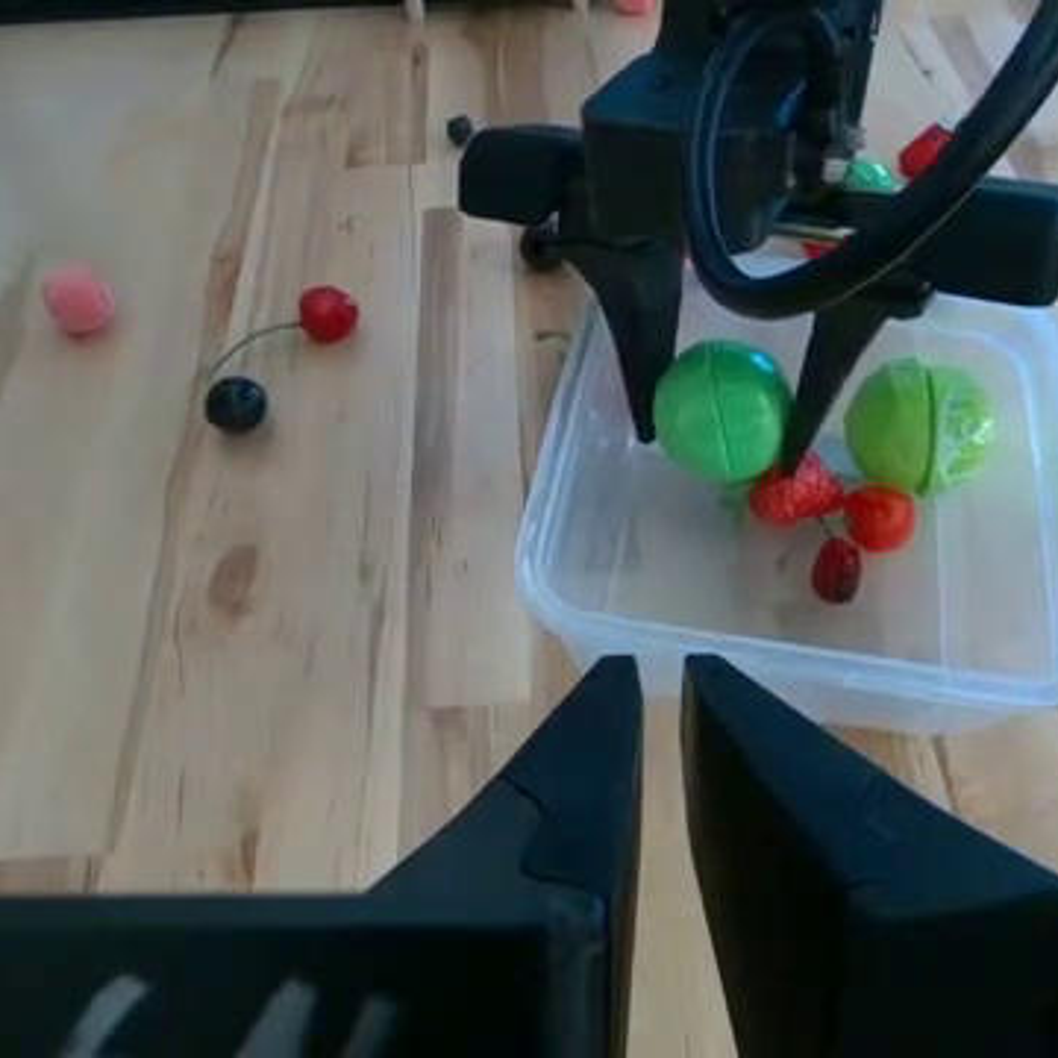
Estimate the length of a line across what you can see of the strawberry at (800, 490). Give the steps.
True span ≈ 3.3 cm
Endpoints: (755, 510), (833, 477)
Apparent span = √((833 − 755)² + (510 − 477)²) = 85 px
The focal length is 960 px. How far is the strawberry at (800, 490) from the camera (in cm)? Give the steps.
Depth = focal length × true span ÷ apparent span = 960 × 3.3 ÷ 85 = 37.3 cm
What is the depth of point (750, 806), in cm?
7.7
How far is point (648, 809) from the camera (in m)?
0.308
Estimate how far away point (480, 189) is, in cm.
32.9
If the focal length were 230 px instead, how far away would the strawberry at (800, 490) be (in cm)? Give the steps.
Depth = focal length × true span ÷ apparent span = 230 × 3.3 ÷ 85 = 8.9 cm
